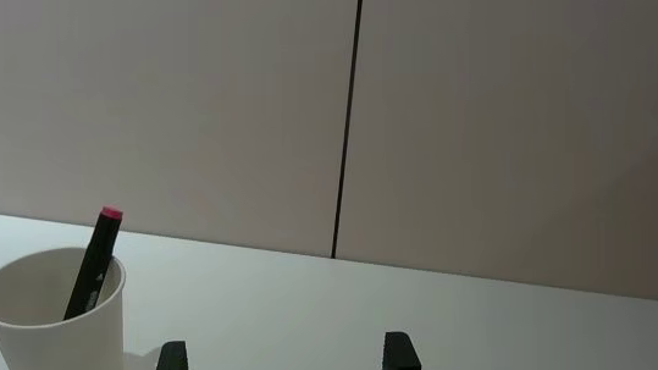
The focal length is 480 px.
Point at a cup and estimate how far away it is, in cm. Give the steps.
Position in the image: (65, 365)
Opposite edges: (10, 369), (121, 312)
Apparent span = sqrt((121 - 10)**2 + (369 - 312)**2) = 125 px
True span ~ 7.5 cm
Distance from the camera = focal length * true span / apparent span = 480 * 7.5 / 125 = 28.8 cm
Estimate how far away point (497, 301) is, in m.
0.508
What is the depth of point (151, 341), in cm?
43.5
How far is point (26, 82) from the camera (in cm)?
52.3
